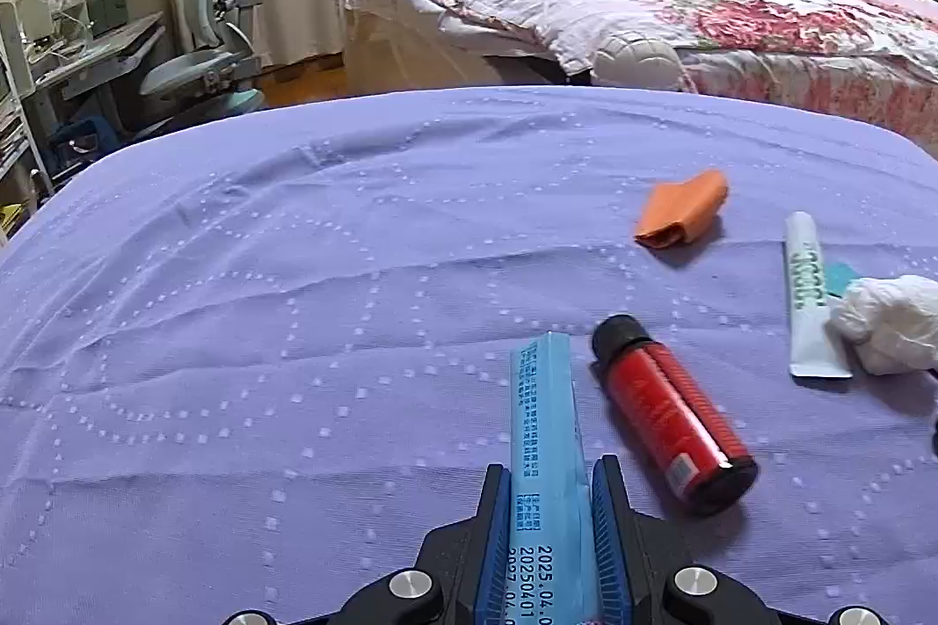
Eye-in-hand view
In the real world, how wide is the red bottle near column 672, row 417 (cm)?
2.4 cm
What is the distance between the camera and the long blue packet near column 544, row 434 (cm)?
12.1 cm
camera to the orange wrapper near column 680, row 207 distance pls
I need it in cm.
23.4 cm
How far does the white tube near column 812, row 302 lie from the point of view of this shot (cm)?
19.9 cm
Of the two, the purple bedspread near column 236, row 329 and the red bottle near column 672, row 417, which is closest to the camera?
The red bottle
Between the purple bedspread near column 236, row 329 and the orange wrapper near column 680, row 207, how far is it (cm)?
19.9 cm
